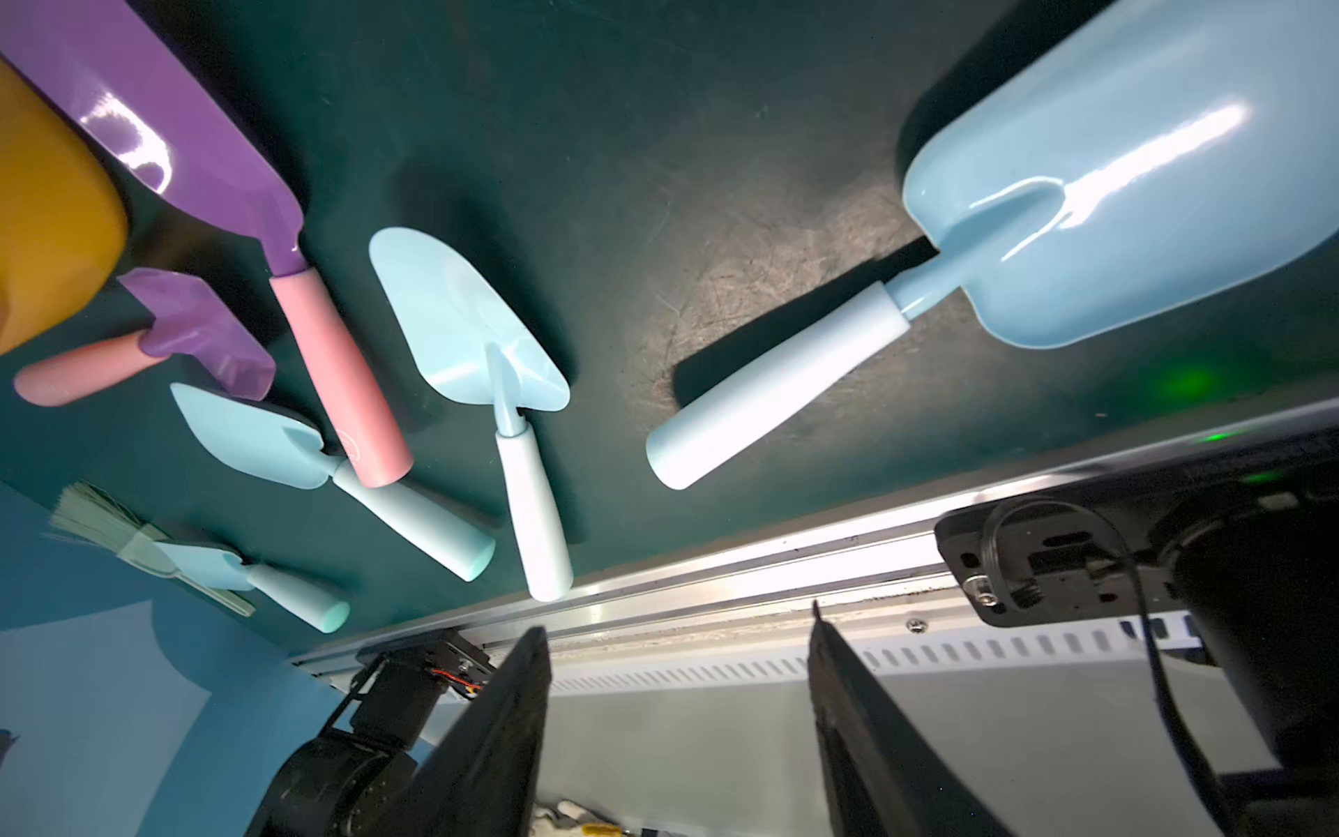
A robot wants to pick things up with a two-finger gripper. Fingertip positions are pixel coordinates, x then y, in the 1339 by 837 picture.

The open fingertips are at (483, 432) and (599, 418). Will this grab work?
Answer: Yes

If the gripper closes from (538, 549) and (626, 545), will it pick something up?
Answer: No

